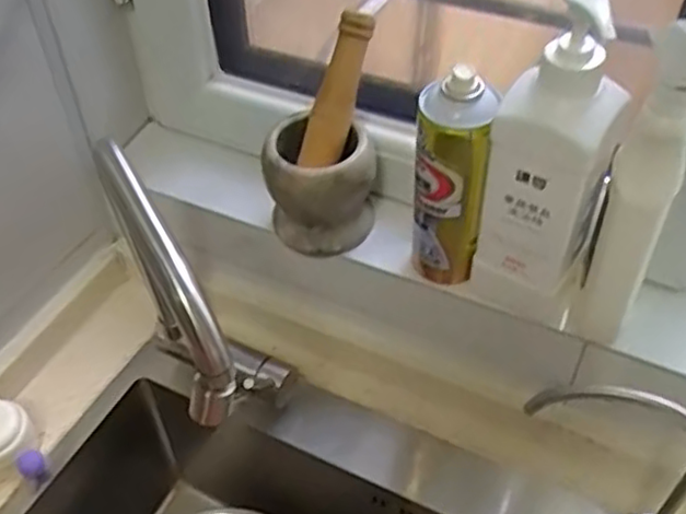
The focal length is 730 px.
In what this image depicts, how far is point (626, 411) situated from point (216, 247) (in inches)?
17.43

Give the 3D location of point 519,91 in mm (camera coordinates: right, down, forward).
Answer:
(126, -119, 525)

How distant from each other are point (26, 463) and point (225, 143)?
407 mm

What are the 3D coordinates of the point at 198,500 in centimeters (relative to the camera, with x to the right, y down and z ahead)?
(-17.9, 30.2, 89.6)

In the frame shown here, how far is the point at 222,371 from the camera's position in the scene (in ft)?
1.512

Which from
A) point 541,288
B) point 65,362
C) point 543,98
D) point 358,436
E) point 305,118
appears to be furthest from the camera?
point 358,436

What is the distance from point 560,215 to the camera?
0.548 m

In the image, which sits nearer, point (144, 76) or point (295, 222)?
point (295, 222)

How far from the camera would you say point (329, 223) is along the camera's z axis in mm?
679

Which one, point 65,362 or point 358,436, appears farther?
point 358,436

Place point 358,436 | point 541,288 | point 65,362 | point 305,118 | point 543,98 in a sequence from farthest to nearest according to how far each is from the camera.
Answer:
1. point 358,436
2. point 65,362
3. point 305,118
4. point 541,288
5. point 543,98

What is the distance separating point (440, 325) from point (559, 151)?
15.85 inches

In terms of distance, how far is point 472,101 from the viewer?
54.4cm

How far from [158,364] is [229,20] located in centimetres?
38.6

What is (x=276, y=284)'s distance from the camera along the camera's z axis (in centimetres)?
80.7

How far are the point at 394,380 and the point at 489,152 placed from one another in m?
0.298

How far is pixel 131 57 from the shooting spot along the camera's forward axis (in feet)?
2.662

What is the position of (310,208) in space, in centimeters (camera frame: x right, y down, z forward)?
(-3.0, -4.5, 66.6)

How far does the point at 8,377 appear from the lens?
2.444ft

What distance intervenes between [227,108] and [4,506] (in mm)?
467

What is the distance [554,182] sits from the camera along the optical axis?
53.0cm

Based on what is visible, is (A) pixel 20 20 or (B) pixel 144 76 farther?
(B) pixel 144 76

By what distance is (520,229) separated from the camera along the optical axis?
0.581 m
